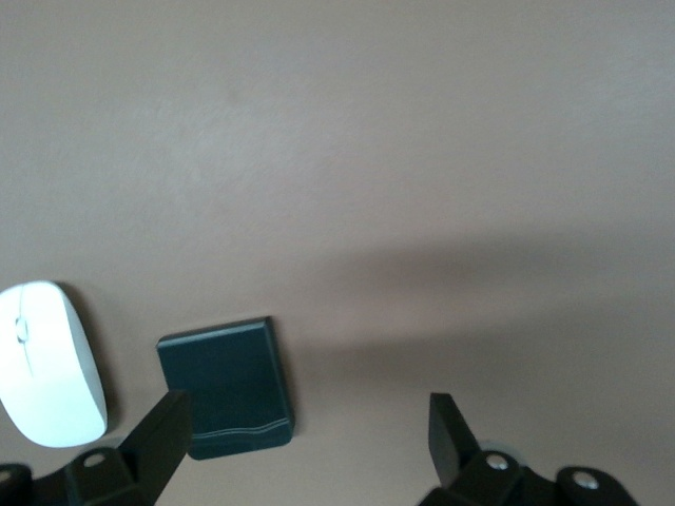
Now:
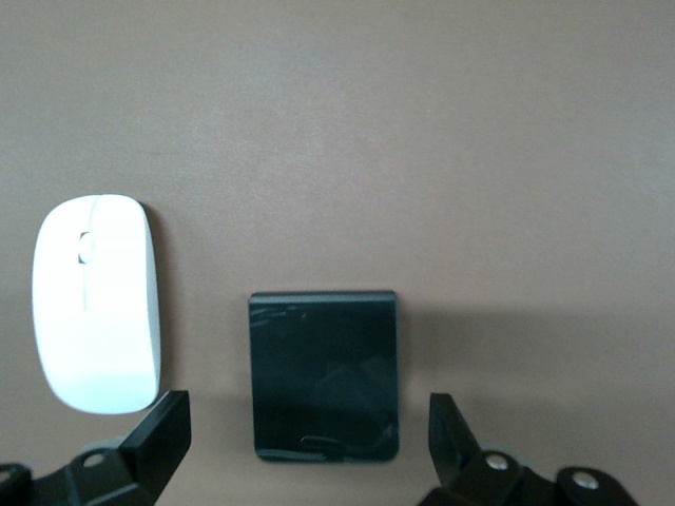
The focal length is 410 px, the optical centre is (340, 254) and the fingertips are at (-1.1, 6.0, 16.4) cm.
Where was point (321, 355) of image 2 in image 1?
[220, 375]
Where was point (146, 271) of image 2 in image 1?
[72, 338]
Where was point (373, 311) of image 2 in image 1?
[251, 337]
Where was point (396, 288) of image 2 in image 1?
[271, 313]
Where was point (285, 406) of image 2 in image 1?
[201, 417]
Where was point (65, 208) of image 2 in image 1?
out of view
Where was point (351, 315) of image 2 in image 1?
[236, 343]
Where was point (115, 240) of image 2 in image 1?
[43, 320]
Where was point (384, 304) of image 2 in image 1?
[258, 330]
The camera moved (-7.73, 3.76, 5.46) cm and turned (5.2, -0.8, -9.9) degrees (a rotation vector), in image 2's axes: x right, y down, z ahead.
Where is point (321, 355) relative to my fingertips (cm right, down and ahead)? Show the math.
In image 1: (220, 375)
Lens distortion: small
Corrected for the turn = (220, 375) rotated by (-5.2, 0.8, 9.9) degrees = (200, 393)
Disparity in x = 200 - 321 = -121 px
Pixels from centre = 200 - 340 = -140 px
Depth = (focal length · move right - pixels from centre · move ahead) / disparity = (410 · (-7.73) - (-140) · 5.46) / (-121) = (-3169.3 - (-764.4)) / (-121) = -2404.9 / (-121) = 19.9 cm
Right of the camera = (x - centre x) · depth / focal length = (321 - 340) · 19.9 / 410 = -0.9 cm
Down from the camera = (y - centre y) · depth / focal length = (355 - 254) · 19.9 / 410 = 4.9 cm
Offset = (right, down, depth) - fingertips = (-0.9, 4.9, 19.9) - (-1.1, 6.0, 16.4) = (0.2, -1.1, 3.5) cm
Between the fingers? no
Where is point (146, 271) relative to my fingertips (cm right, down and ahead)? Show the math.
In image 1: (72, 338)
Lens distortion: small
Corrected for the turn = (72, 338) rotated by (-5.2, 0.8, 9.9) degrees = (62, 329)
Disparity in x = 62 - 146 = -84 px
Pixels from centre = 62 - 340 = -278 px
Depth = (focal length · move right - pixels from centre · move ahead) / disparity = (410 · (-7.73) - (-278) · 5.46) / (-84) = (-3169.3 - (-1517.88)) / (-84) = -1651.42 / (-84) = 19.7 cm
Right of the camera = (x - centre x) · depth / focal length = (146 - 340) · 19.7 / 410 = -9.3 cm
Down from the camera = (y - centre y) · depth / focal length = (271 - 254) · 19.7 / 410 = 0.8 cm
Offset = (right, down, depth) - fingertips = (-9.3, 0.8, 19.7) - (-1.1, 6.0, 16.4) = (-8.2, -5.2, 3.3) cm
Between the fingers? no
